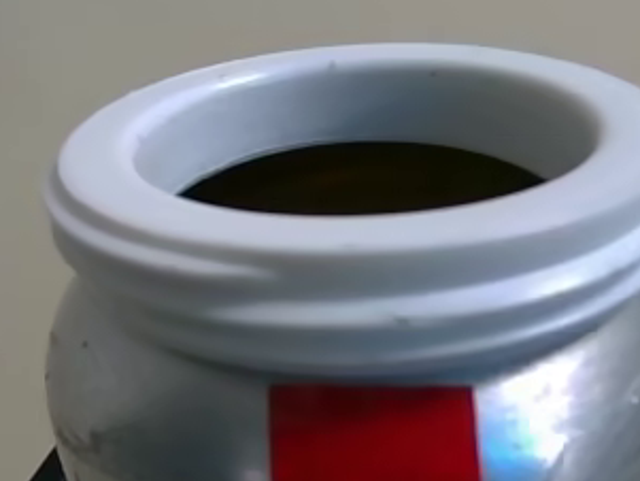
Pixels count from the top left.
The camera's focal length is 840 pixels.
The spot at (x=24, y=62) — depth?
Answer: It's roughly 14.1 inches from the lens.
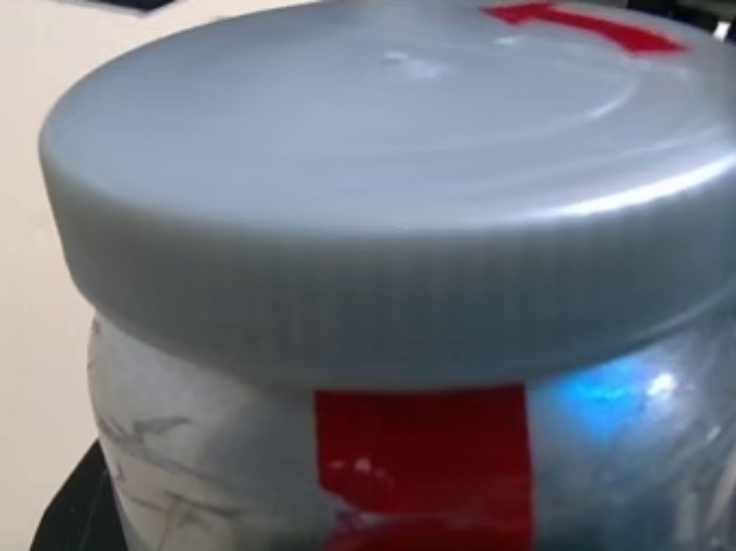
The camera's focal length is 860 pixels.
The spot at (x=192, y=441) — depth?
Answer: It's roughly 2.5 inches from the lens.
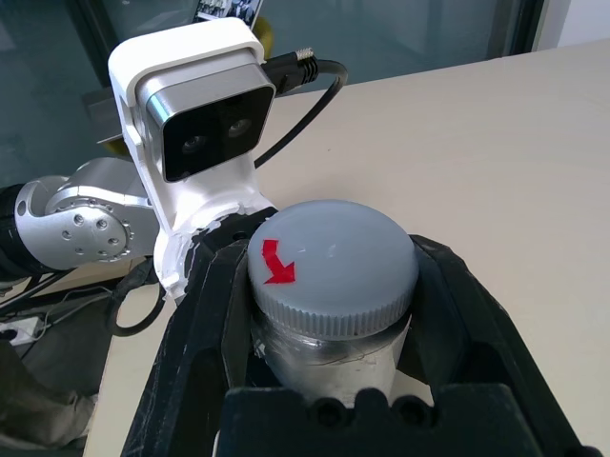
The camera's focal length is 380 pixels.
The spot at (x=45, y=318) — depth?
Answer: It's roughly 51.4 inches from the lens.
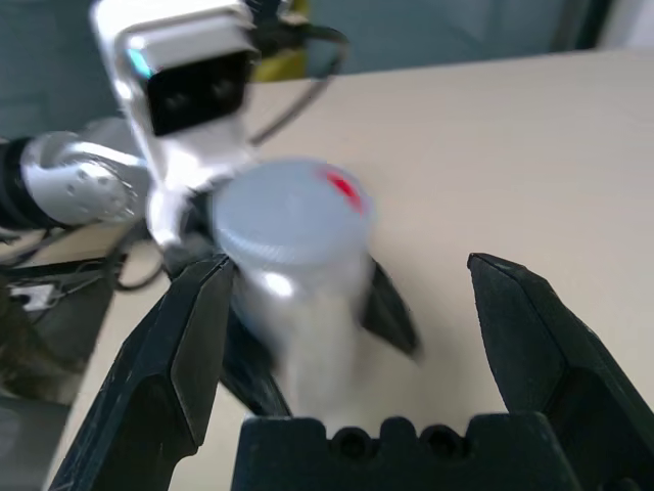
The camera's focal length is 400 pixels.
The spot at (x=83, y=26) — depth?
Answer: It's roughly 42.4 inches from the lens.
